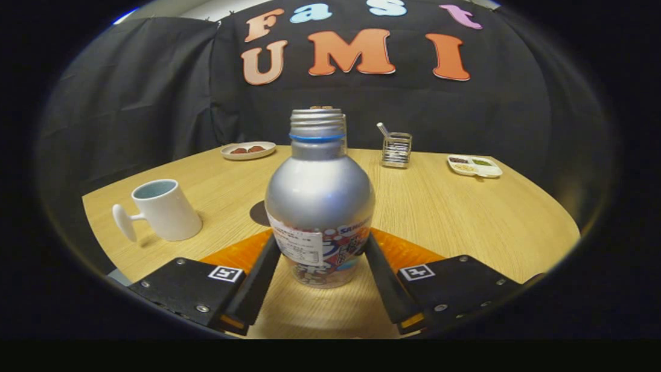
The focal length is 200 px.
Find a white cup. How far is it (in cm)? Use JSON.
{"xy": [165, 208], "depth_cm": 18.9}
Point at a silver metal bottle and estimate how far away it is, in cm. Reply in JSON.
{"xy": [320, 197], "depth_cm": 9.4}
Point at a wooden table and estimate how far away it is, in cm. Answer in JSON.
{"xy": [468, 215], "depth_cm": 24.9}
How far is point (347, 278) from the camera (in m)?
0.139
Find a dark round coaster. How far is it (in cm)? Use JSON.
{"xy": [257, 214], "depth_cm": 30.1}
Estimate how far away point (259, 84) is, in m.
0.922
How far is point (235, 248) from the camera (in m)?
0.110
